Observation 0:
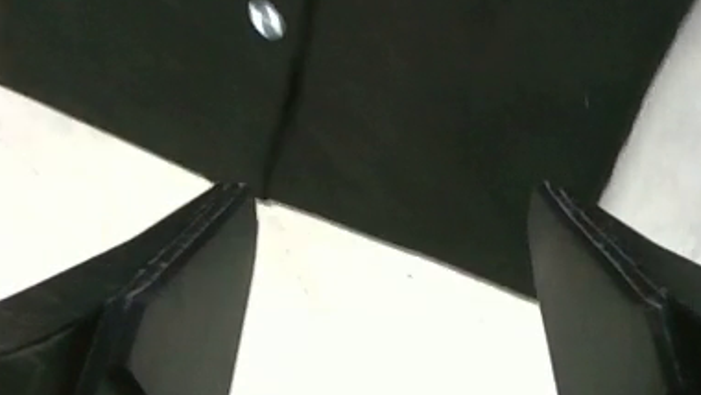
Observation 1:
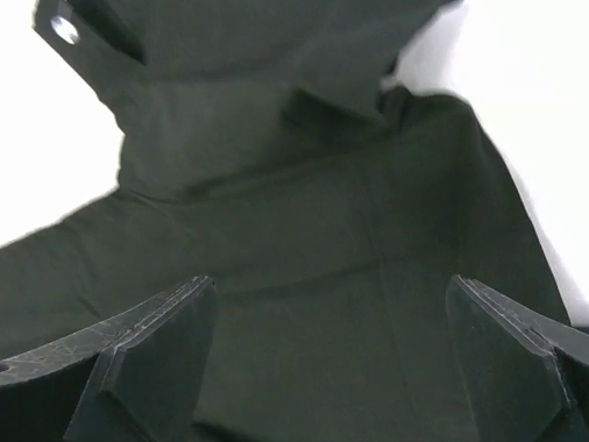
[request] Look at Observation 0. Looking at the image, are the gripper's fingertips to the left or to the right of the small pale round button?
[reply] right
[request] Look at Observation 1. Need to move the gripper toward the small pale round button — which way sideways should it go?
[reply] left
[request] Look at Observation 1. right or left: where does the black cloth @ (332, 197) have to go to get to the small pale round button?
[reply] left
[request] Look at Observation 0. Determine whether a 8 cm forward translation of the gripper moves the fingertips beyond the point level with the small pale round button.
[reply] Nope.
